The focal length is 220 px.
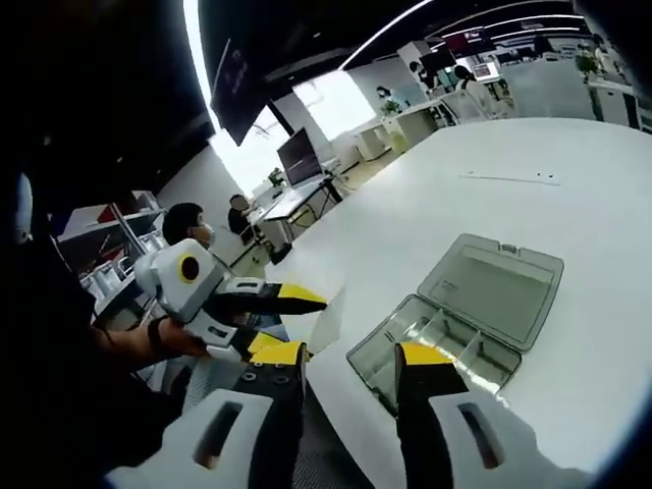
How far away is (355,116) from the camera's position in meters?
4.553

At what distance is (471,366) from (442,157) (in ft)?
2.340

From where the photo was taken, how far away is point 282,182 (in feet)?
9.204

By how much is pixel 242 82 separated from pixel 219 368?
3.167 ft

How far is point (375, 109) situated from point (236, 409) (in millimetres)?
5918

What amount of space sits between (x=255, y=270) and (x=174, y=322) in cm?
351.1

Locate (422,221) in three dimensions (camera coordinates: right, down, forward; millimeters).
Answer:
(174, -59, 448)

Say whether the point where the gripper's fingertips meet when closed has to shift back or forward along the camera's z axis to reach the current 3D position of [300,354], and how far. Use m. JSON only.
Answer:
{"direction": "back", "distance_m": 0.036}

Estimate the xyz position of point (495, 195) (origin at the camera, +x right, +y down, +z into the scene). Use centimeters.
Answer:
(32.5, -11.3, 36.4)

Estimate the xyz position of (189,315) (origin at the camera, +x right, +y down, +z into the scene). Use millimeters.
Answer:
(-149, 65, 163)

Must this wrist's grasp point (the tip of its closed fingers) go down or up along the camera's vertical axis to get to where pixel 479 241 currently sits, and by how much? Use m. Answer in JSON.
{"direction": "up", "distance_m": 0.064}

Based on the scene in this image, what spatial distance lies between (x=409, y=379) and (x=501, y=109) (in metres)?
2.454

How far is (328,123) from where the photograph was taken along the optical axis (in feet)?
14.441

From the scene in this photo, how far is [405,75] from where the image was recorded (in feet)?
15.164

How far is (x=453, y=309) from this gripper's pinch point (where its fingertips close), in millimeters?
145

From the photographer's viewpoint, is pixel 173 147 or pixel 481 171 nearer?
pixel 481 171

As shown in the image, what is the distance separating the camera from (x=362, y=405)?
212mm

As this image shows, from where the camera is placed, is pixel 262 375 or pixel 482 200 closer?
pixel 262 375

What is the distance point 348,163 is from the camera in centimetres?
480.3

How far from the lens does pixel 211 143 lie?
138.30 inches

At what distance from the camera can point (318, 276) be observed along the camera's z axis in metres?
0.515

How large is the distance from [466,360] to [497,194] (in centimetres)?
36.3

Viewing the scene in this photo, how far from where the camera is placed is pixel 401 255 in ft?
1.321

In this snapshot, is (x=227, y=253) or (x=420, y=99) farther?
(x=420, y=99)

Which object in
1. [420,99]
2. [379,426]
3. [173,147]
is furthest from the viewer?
[420,99]

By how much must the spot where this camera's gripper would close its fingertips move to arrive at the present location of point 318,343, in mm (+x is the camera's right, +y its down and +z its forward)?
(-30, 17, 23)

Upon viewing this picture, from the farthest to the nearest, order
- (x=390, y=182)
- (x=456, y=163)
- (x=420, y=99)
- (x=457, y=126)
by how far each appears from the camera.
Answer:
(x=420, y=99), (x=457, y=126), (x=390, y=182), (x=456, y=163)
